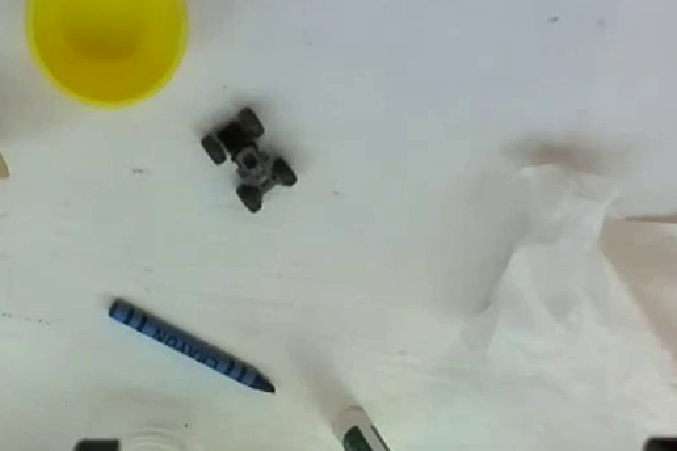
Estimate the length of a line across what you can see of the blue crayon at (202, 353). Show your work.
True span ≈ 8.4 cm
Opposite edges: (110, 306), (274, 389)
Span in pixels = sqrt((274 - 110)^2 + (389 - 306)^2) = 184 px
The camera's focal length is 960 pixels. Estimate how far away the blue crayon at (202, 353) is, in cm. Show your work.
Distance from the camera = focal length * true span / span in pixels = 960 * 8.4 / 184 = 43.8 cm
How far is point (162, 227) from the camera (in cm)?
41.2
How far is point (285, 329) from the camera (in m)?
0.436
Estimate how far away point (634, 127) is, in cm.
42.3
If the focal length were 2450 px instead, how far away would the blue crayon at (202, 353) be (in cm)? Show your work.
Distance from the camera = focal length * true span / span in pixels = 2450 * 8.4 / 184 = 111.8 cm
